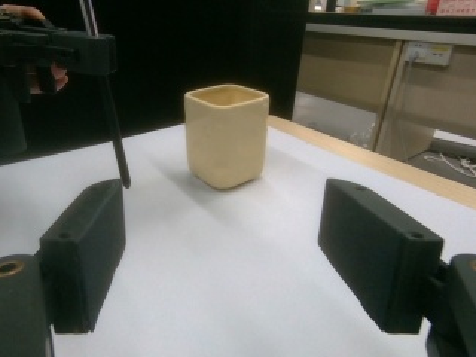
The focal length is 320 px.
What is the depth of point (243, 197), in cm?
39.6
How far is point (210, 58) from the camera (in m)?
1.135
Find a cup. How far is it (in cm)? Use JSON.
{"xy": [226, 107], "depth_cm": 35.1}
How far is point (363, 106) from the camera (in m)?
1.737
